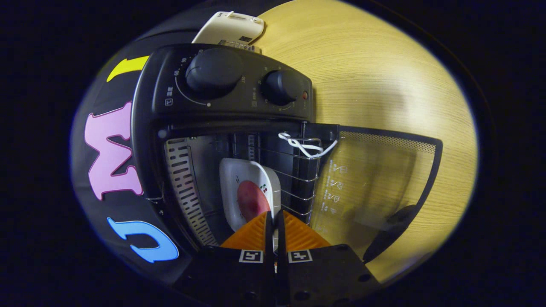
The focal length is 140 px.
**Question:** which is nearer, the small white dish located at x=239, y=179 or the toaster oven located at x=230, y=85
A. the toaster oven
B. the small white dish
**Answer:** A

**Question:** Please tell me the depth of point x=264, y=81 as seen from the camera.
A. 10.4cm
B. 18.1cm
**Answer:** A

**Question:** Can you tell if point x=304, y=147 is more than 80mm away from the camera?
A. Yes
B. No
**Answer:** A

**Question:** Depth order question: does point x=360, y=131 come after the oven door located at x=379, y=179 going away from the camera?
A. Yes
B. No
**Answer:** B

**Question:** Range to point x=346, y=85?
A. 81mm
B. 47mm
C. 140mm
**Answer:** C

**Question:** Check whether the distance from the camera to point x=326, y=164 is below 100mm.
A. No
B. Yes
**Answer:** A

